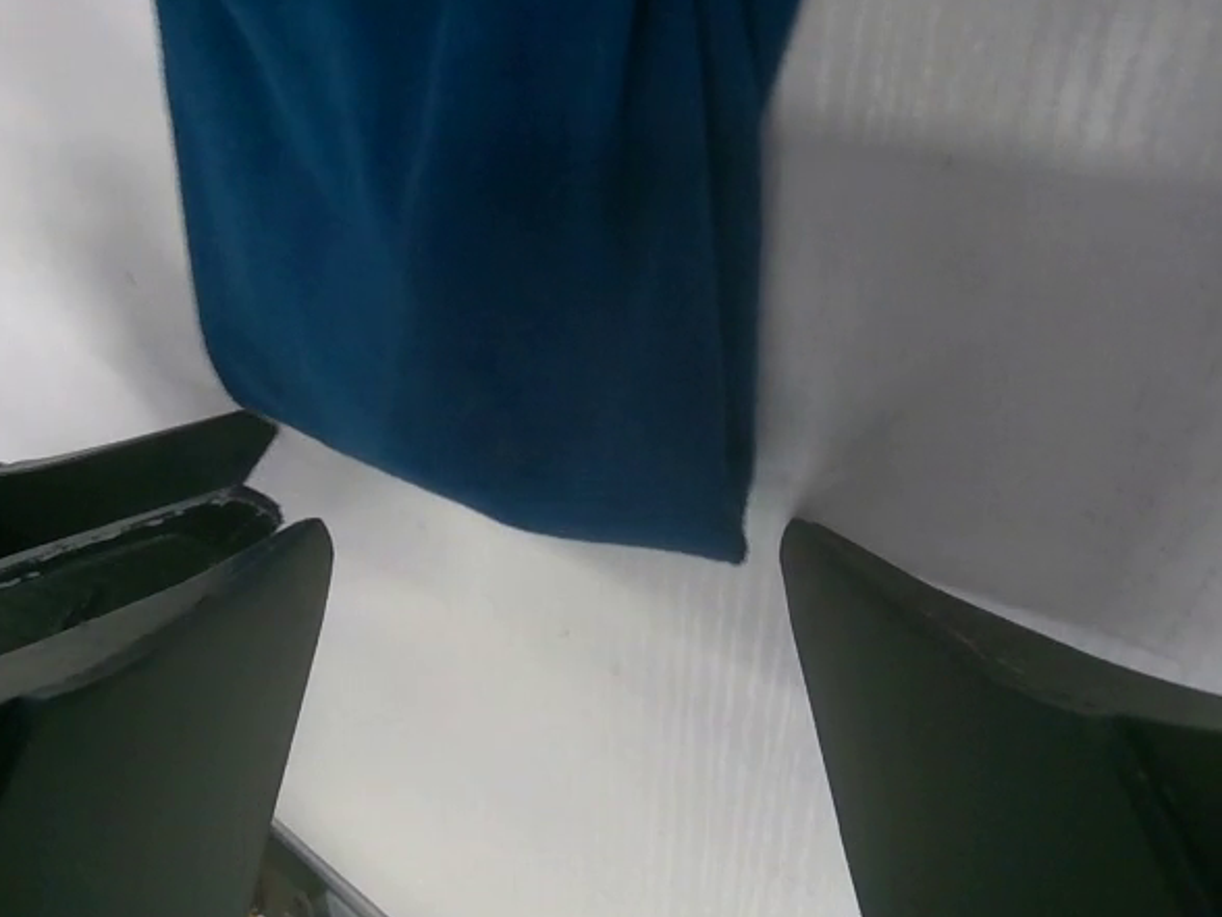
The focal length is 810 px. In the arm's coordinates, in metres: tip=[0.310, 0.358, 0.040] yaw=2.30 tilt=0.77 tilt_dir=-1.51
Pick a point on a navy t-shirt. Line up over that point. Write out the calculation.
Navy t-shirt: pixel (476, 217)
Spot straight below the gripper: (608, 510)
Offset right in the image ≈ -0.023 m
Offset up in the image ≈ 0.057 m
Image right, in the arm's axes = (cos(yaw), sin(yaw)) = (cos(2.30), sin(2.30)) = (-0.666, 0.746)
Image up, in the arm's axes = (-sin(yaw), cos(yaw)) = (-0.746, -0.666)
Move = offset right × image right + offset up × image up = -0.023 × (-0.666, 0.746) + 0.057 × (-0.746, -0.666) = (-0.027, -0.055) m
Goal = tip + move = (0.310, 0.358) + (-0.027, -0.055) = (0.283, 0.303) m
Length of the move = √((-0.027)² + (-0.055)²) = 0.061 m
Lined up before moving (within 0.02 m)? 0.061 ≥ 0.02, so no
